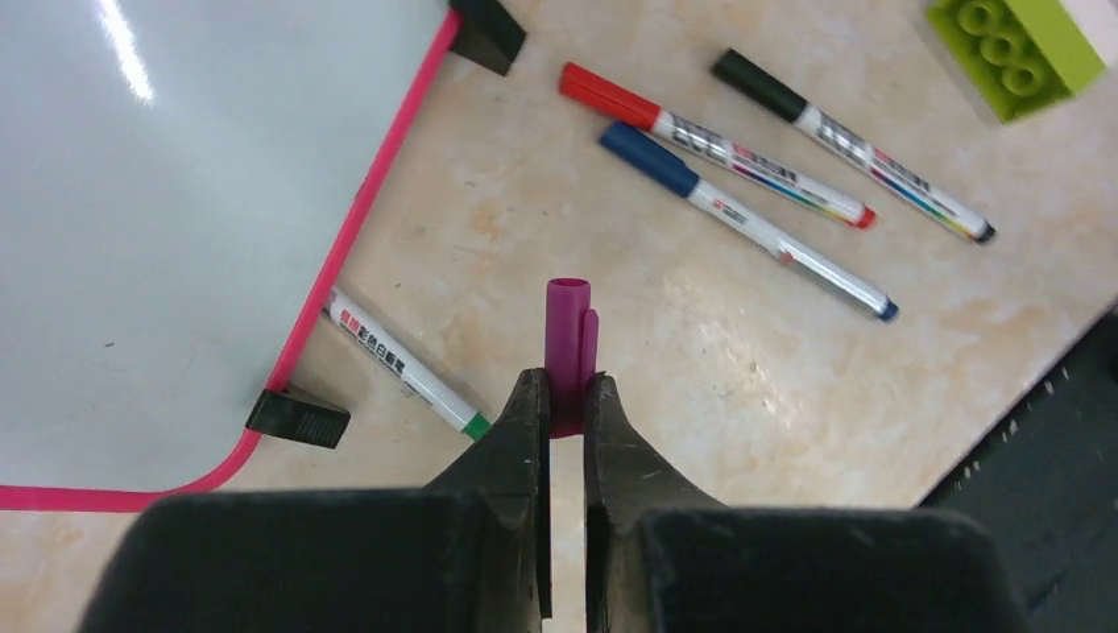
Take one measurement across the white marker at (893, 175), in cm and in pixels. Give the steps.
Actual size ≈ 14.0 cm
Edge pixels: (719, 59), (989, 239)
Size in pixels = √((989 − 719)² + (239 − 59)²) = 324 px
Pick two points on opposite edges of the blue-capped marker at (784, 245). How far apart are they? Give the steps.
Actual size ≈ 14.1 cm
Edge pixels: (607, 129), (893, 316)
Size in pixels = √((893 − 607)² + (316 − 129)²) = 342 px
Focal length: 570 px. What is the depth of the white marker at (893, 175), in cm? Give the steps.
Depth = focal length × actual size / size in pixels = 570 × 14.0 / 324 = 24.6 cm
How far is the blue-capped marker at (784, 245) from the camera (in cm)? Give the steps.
Depth = focal length × actual size / size in pixels = 570 × 14.1 / 342 = 23.5 cm
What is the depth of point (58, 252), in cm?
13.6
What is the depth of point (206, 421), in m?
0.17
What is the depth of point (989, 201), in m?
0.25
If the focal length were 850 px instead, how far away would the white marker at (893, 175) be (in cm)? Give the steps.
Depth = focal length × actual size / size in pixels = 850 × 14.0 / 324 = 36.7 cm
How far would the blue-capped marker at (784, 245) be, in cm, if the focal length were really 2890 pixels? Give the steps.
Depth = focal length × actual size / size in pixels = 2890 × 14.1 / 342 = 119.1 cm
